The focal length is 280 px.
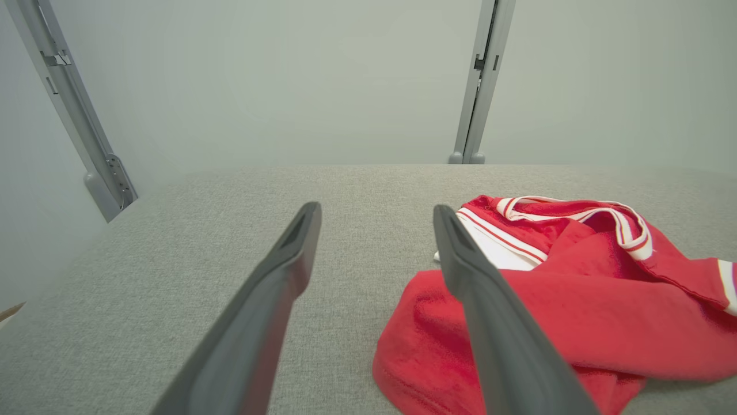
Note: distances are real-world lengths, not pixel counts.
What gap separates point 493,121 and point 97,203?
104.3 centimetres

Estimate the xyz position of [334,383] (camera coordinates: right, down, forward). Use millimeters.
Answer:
(-22, 121, 182)

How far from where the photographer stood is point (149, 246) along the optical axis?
0.288 meters

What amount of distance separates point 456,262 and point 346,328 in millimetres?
158

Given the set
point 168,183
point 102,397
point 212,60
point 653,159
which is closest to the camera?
point 102,397

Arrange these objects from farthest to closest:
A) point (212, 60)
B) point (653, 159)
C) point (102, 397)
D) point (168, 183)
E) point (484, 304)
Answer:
point (653, 159) → point (212, 60) → point (168, 183) → point (102, 397) → point (484, 304)

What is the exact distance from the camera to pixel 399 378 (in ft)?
0.555

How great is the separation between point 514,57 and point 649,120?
0.477m

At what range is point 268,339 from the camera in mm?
63

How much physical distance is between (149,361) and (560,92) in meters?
0.945

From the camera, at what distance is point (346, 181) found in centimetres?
39.4

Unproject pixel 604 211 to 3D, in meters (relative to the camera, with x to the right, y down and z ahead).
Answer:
(0.224, 0.012, 0.260)

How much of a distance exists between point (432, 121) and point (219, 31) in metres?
0.560

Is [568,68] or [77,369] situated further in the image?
[568,68]

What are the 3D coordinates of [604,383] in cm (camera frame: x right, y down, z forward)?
(13.6, 10.7, 15.4)

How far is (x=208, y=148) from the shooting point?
30.72 inches

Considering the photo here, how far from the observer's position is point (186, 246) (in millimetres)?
285

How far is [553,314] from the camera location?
0.571 ft

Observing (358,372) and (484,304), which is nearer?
(484,304)

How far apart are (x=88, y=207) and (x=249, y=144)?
400mm

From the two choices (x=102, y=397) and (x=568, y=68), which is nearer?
(x=102, y=397)

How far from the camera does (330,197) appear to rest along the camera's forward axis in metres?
0.357

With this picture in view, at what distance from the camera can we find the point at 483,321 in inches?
2.63
